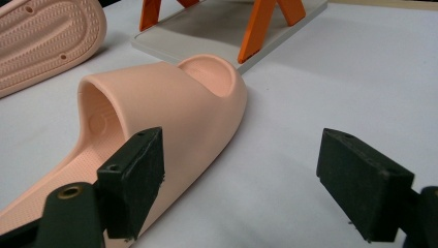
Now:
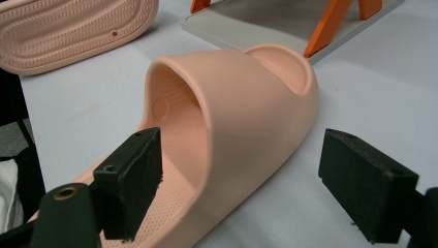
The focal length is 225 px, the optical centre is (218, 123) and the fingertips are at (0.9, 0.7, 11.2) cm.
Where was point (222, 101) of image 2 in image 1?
[140, 111]
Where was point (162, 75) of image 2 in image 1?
[94, 93]
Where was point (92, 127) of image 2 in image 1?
[39, 150]
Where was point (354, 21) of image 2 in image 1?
[283, 27]
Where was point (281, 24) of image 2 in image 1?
[221, 35]
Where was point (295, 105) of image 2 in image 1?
[218, 107]
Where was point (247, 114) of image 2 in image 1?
[166, 120]
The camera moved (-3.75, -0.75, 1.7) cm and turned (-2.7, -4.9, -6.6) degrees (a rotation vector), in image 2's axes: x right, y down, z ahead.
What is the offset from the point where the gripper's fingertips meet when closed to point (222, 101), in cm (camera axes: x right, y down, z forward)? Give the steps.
Match in image 1: (140, 111)
Lens distortion: small
Without the rotation = (140, 111) rotated by (2.7, 4.9, 6.6) degrees = (163, 93)
Parallax in x = 163 - 222 = -59 px
Pixels from centre = 163 - 218 = -55 px
Depth = (focal length * move right - pixels from centre * move ahead) / parallax = (225 * (-3.75) - (-55) * 1.7) / (-59) = (-843.75 - (-93.5)) / (-59) = -750.25 / (-59) = 12.7 cm
Right of the camera = (x - centre x) * depth / focal length = (222 - 218) * 12.7 / 225 = 0.2 cm
Down from the camera = (y - centre y) * depth / focal length = (101 - 123) * 12.7 / 225 = -1.2 cm
From the fingertips = (right, down, depth) - fingertips = (0.2, -1.2, 12.7) - (0.9, 0.7, 11.2) = (-0.7, -1.9, 1.5) cm
Between the fingers? no
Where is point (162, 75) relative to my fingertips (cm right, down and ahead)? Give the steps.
Match in image 1: (94, 93)
Lens distortion: small
Without the rotation = (94, 93) rotated by (2.7, 4.9, 6.6) degrees = (122, 71)
Parallax in x = 122 - 162 = -40 px
Pixels from centre = 122 - 218 = -96 px
Depth = (focal length * move right - pixels from centre * move ahead) / parallax = (225 * (-3.75) - (-96) * 1.7) / (-40) = (-843.75 - (-163.2)) / (-40) = -680.55 / (-40) = 17.0 cm
Right of the camera = (x - centre x) * depth / focal length = (162 - 218) * 17.0 / 225 = -4.2 cm
Down from the camera = (y - centre y) * depth / focal length = (75 - 123) * 17.0 / 225 = -3.6 cm
From the fingertips = (right, down, depth) - fingertips = (-4.2, -3.6, 17.0) - (0.9, 0.7, 11.2) = (-5.1, -4.3, 5.8) cm
Between the fingers? no
